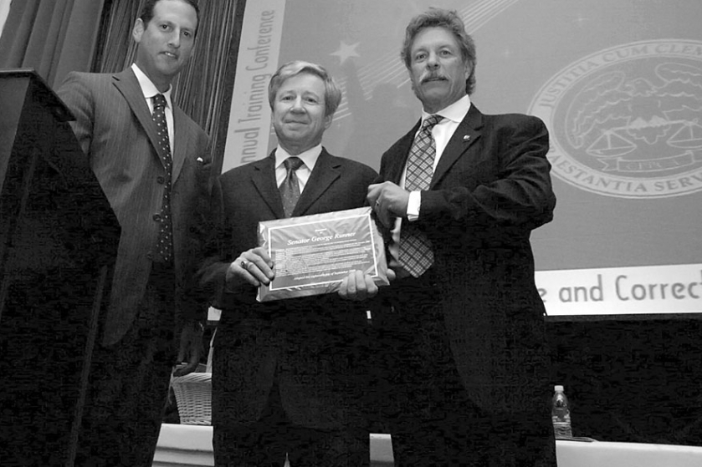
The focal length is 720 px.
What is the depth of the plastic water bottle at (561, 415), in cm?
203.4
